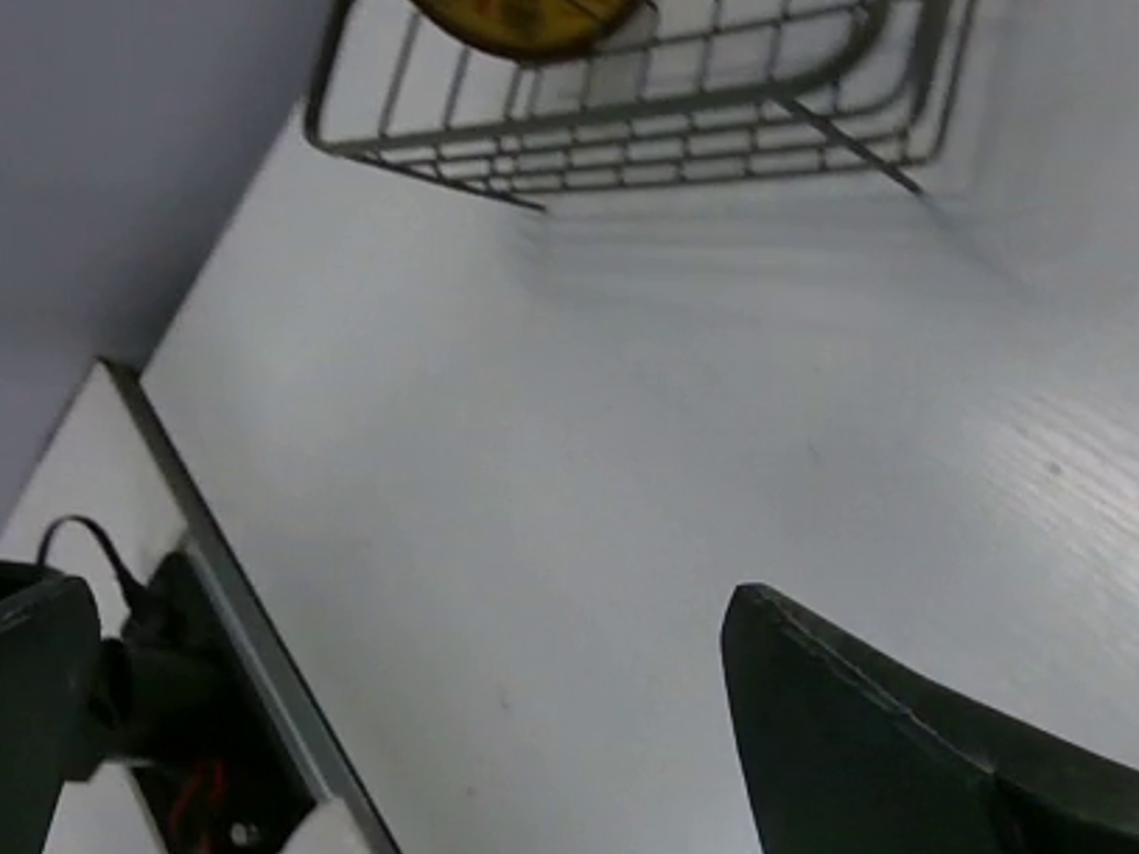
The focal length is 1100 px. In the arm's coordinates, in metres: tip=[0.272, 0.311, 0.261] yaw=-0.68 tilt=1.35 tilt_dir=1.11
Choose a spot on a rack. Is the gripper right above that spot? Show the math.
Rack: at (793, 46)
Where the gripper would land: (1023, 764)
Offset right in the image ≈ -0.031 m
Offset up in the image ≈ 0.276 m
Image right, in the arm's axes = (cos(yaw), sin(yaw)) = (cos(-0.68), sin(-0.68)) = (0.778, -0.629)
Image up, in the arm's axes = (-sin(yaw), cos(yaw)) = (0.629, 0.778)
Move = offset right × image right + offset up × image up = -0.031 × (0.778, -0.629) + 0.276 × (0.629, 0.778) = (0.149, 0.234) m
Target = tip + move = (0.272, 0.311) + (0.149, 0.234) = (0.421, 0.545) m
Length of the move = √(0.149² + 0.234²) = 0.277 m
Lined up (within 0.02 m)? 0.277 ≥ 0.02, so no
